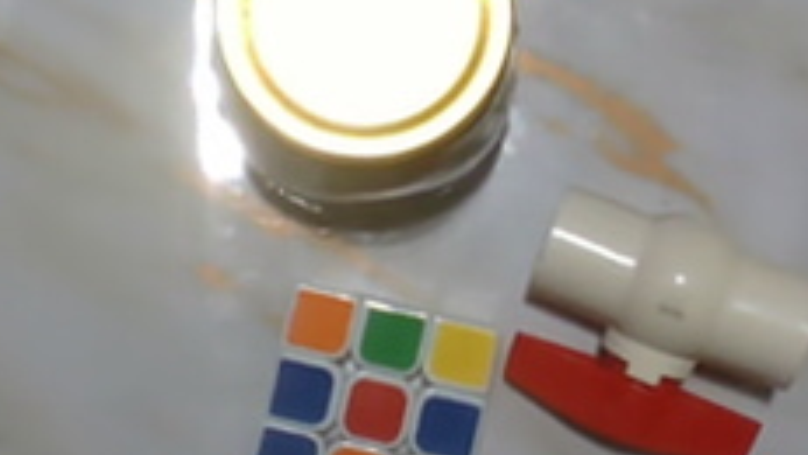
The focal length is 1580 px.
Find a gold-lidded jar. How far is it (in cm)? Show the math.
Position in the image: (365, 1)
Edges: (218, 40), (512, 40)
Span in pixels = 512 - 218 = 294 px
Actual span ~ 6.9 cm
Depth = focal length * actual span / span in pixels = 1580 * 6.9 / 294 = 37.1 cm
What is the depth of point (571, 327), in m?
0.46
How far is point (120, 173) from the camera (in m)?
0.45
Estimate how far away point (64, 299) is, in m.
0.45
